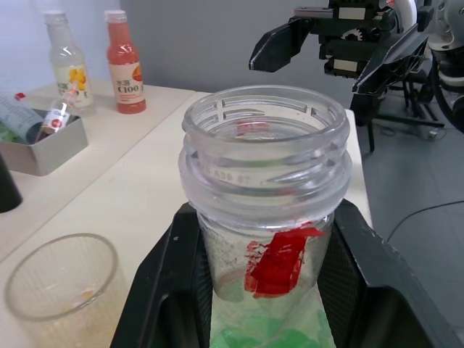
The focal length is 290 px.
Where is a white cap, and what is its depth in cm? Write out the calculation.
Position in the image: (113, 16)
Endpoints: (104, 16), (126, 16)
Size in the image = 126 - 104 = 22 px
Physical size ≈ 4.0 cm
Depth = focal length * physical size / size in the image = 290 * 4.0 / 22 = 52.7 cm
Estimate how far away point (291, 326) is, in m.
0.081
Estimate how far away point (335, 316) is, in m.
0.068
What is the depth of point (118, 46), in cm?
56.2
